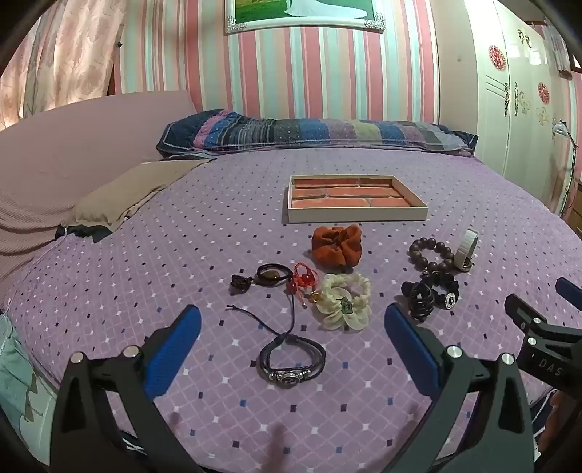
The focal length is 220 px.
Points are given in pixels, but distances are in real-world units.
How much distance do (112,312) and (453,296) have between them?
1.729 ft

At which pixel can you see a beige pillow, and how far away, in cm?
[135,193], 68.8 cm

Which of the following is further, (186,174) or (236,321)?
(186,174)

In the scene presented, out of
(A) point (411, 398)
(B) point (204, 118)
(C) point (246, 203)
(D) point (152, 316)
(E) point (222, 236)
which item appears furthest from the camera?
(B) point (204, 118)

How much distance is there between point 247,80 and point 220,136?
77.1cm

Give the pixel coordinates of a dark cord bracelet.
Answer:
(293, 360)

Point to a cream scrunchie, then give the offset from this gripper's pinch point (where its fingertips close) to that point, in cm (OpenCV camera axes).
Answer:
(346, 302), offset (7.0, 4.6, 13.7)

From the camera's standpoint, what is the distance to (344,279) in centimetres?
29.9

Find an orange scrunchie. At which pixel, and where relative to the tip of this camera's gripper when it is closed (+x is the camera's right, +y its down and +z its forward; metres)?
(337, 246), offset (0.072, -0.022, 0.217)

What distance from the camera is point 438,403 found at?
4.1cm

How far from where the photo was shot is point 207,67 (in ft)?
4.820

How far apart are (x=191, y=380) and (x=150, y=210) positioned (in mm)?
592

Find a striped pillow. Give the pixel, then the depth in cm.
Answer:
(315, 133), 121.1 cm

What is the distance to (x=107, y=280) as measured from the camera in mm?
325

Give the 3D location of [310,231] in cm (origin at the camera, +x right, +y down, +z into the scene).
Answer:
(4.0, -1.5, 45.0)

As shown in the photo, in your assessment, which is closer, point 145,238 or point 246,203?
point 145,238

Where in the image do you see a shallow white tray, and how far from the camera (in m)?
(358, 216), 0.469 m

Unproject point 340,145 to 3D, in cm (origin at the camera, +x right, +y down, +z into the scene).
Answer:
(28.7, -53.9, 120.0)

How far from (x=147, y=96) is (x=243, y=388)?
67.09 inches

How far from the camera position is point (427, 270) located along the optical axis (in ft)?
1.038

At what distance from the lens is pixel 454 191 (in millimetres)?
630

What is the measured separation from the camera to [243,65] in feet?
4.823

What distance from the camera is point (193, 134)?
4.256 ft
